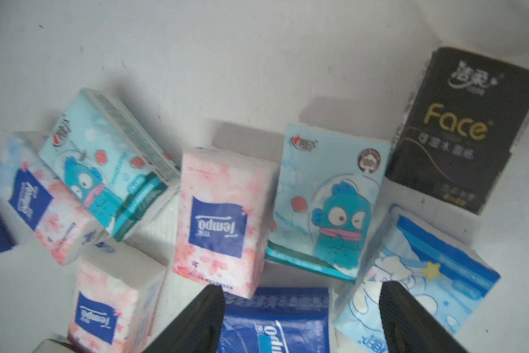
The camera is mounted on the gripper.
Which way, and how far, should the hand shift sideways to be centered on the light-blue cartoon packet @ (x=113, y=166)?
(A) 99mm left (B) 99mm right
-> (A)
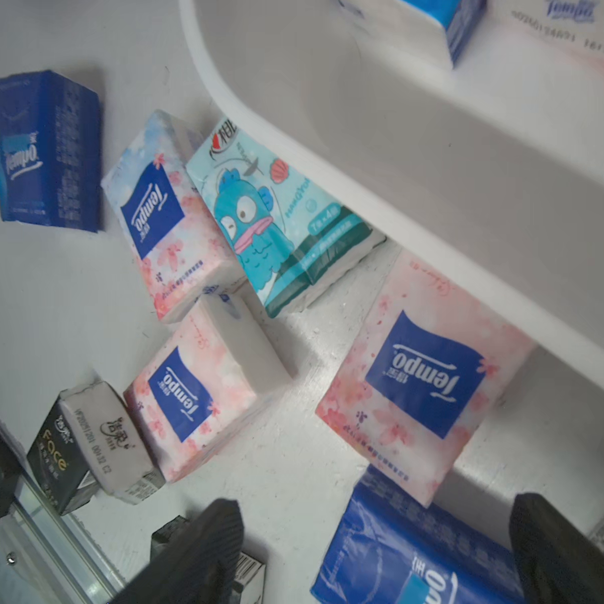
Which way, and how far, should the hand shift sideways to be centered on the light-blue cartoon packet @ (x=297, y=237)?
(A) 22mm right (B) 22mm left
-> (B)
